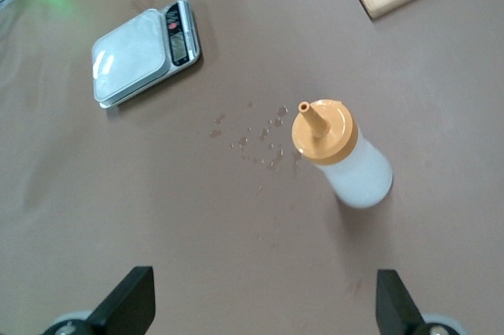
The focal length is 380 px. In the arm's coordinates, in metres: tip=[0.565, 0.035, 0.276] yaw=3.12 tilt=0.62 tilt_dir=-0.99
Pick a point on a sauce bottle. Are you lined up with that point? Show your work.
Sauce bottle: pixel (341, 159)
Where the gripper would land if lowered straight down: (380, 282)
Offset right in the picture ≈ 0.002 m
Offset up in the picture ≈ 0.094 m
Picture right, in the arm's axes = (cos(yaw), sin(yaw)) = (cos(3.12), sin(3.12)) = (-1.000, 0.022)
Picture up, in the arm's axes = (-sin(yaw), cos(yaw)) = (-0.022, -1.000)
Move = offset right × picture right + offset up × picture up = 0.002 × (-1.000, 0.022) + 0.094 × (-0.022, -1.000) = (-0.004, -0.094) m
New position = tip + move = (0.565, 0.035) + (-0.004, -0.094) = (0.561, -0.059) m
Length of the move = √((-0.004)² + (-0.094)²) = 0.094 m
Lined up (within 0.02 m)? 0.094 ≥ 0.02, so no
